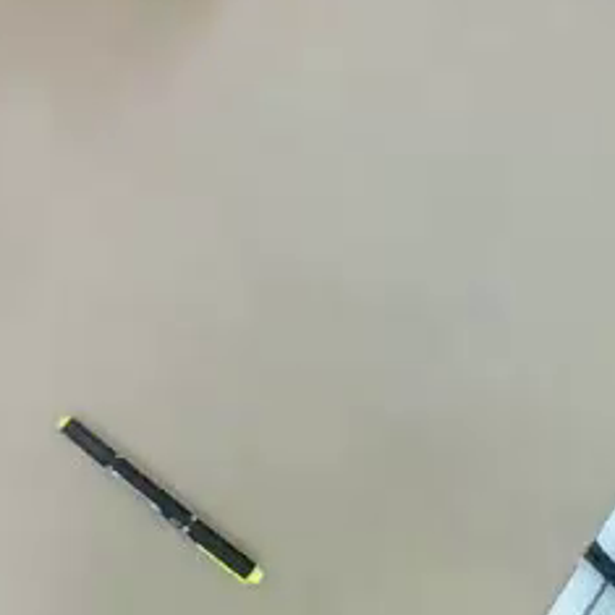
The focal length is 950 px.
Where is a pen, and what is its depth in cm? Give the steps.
Position in the image: (90, 443)
Endpoints: (60, 420), (257, 580)
Size in the image = √((257 - 60)² + (580 - 420)²) = 254 px
Real size ≈ 13.4 cm
Distance from the camera = focal length · real size / size in the image = 950 · 13.4 / 254 = 50.1 cm
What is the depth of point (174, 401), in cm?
48.8
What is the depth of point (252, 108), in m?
0.476
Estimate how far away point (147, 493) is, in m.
0.483
